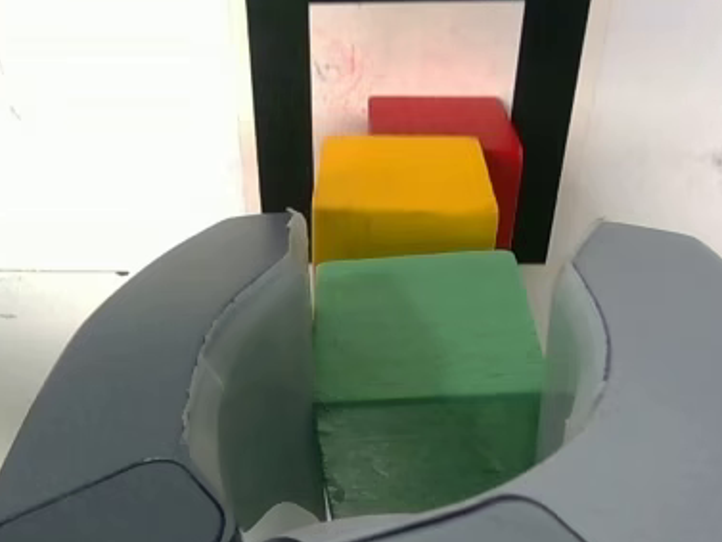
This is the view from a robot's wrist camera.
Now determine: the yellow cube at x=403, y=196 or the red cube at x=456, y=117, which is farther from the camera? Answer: red cube
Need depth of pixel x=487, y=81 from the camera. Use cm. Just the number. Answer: 22.9
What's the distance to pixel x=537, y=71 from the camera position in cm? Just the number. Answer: 22.7
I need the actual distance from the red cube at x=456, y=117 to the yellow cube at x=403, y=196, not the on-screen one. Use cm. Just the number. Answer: 6.3
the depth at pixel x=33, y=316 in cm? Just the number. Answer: 27.6
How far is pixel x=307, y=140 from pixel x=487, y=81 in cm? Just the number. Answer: 5.8
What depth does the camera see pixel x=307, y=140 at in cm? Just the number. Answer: 23.8
